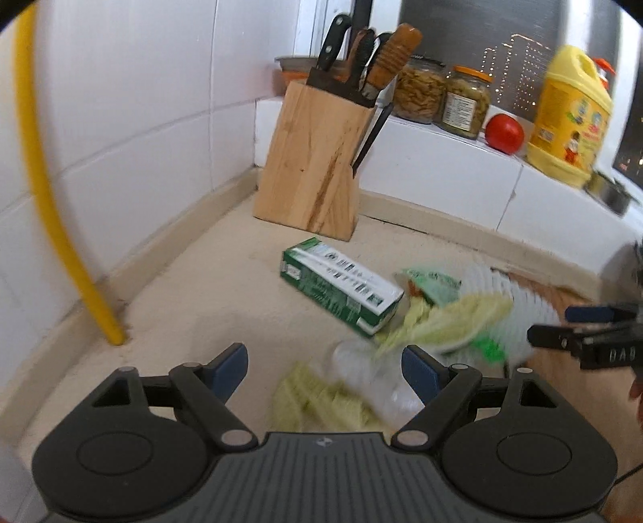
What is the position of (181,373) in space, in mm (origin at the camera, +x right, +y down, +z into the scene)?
(-48, 32, 89)

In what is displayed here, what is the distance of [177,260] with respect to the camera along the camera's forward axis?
35.8 centimetres

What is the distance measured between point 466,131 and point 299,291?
361 mm

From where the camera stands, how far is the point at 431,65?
0.36 meters

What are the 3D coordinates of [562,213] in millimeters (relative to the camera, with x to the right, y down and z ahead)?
(400, -108, 378)

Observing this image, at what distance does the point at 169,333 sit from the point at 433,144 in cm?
43.7

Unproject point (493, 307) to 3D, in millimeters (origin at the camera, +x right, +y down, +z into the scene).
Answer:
(150, 26, 236)

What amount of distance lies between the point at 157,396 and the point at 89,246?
0.25m

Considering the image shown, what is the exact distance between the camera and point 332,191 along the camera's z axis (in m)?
0.39

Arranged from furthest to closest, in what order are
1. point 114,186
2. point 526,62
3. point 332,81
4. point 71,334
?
1. point 526,62
2. point 332,81
3. point 114,186
4. point 71,334

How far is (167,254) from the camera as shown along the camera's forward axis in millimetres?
346

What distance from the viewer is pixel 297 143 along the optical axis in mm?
358

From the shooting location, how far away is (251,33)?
13.29 inches

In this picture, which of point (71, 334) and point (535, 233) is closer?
point (71, 334)

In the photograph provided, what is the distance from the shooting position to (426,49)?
405 mm

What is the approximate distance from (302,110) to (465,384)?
352 mm

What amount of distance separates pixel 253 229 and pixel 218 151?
13.4cm

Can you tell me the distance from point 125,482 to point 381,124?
0.41m

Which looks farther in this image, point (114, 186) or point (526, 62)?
point (526, 62)

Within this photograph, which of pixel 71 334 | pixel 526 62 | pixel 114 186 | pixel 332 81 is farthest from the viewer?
pixel 526 62

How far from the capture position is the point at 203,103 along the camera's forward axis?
0.33 meters

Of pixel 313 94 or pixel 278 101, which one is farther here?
pixel 278 101

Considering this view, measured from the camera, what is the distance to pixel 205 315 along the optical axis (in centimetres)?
30.1
